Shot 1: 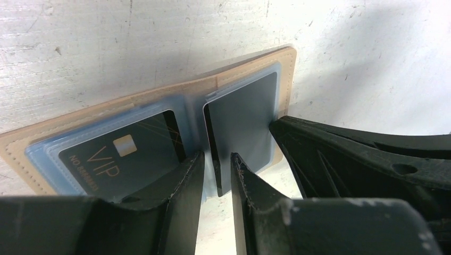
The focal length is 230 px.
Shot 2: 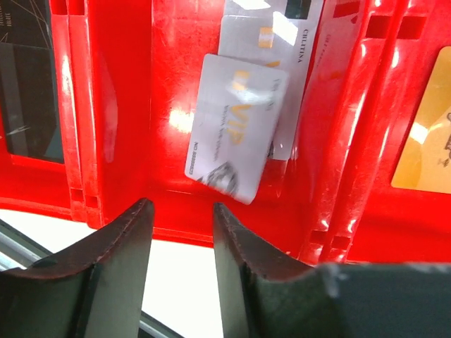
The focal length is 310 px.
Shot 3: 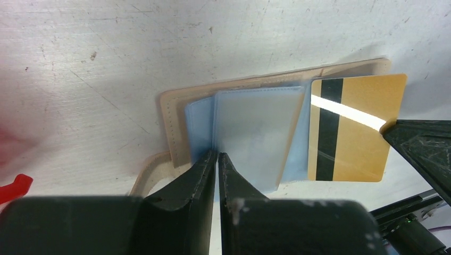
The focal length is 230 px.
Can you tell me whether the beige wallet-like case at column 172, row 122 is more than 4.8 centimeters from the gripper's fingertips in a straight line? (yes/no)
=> no
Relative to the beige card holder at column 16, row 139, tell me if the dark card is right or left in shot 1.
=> right
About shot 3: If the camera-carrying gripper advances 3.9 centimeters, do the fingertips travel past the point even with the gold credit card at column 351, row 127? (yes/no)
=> yes
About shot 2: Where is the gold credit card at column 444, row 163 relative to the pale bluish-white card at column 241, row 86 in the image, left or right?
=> right
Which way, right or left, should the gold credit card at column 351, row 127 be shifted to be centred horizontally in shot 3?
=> left
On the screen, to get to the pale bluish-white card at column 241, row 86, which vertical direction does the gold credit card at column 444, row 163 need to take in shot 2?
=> up
